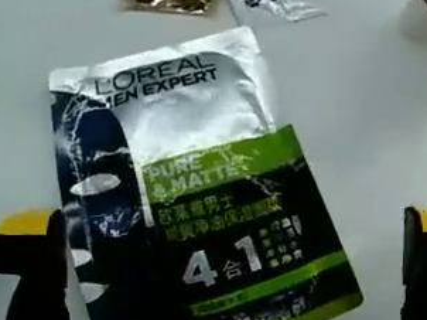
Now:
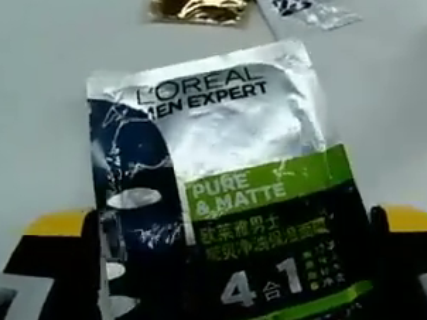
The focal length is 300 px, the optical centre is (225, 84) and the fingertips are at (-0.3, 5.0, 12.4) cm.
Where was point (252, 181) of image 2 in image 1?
[204, 162]
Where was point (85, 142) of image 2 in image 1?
[48, 132]
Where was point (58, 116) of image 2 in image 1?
[26, 106]
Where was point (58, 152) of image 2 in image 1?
[24, 141]
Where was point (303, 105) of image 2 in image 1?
[252, 89]
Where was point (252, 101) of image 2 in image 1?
[203, 87]
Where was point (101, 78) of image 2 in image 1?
[63, 71]
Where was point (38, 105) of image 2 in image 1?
[6, 96]
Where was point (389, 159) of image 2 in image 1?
[352, 150]
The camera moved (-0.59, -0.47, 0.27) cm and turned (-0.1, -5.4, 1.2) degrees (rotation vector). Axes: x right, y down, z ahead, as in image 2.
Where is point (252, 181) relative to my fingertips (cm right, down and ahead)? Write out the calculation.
Match in image 1: (204, 162)
Lens distortion: too large to triangulate
Estimated depth ≈ 12.6 cm
Right of the camera = (x - centre x) × depth / focal length = (252 - 225) × 12.6 / 300 = 1.1 cm
Down from the camera = (y - centre y) × depth / focal length = (181 - 84) × 12.6 / 300 = 4.1 cm
From the fingertips = (right, down, depth) - fingertips = (1.1, 4.1, 12.6) - (-0.3, 5.0, 12.4) = (1.4, -0.9, 0.2) cm
Is that point where the fingertips would close? yes
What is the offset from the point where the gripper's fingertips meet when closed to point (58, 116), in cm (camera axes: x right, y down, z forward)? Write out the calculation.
Match in image 1: (26, 106)
Lens distortion: too large to triangulate
Estimated depth ≈ 14.5 cm
Right of the camera ≈ -9.2 cm
Down from the camera ≈ 1.7 cm
From the fingertips = (right, down, depth) - fingertips = (-9.2, 1.7, 14.5) - (-0.3, 5.0, 12.4) = (-8.9, -3.3, 2.1) cm
Is that point where the fingertips would close? no
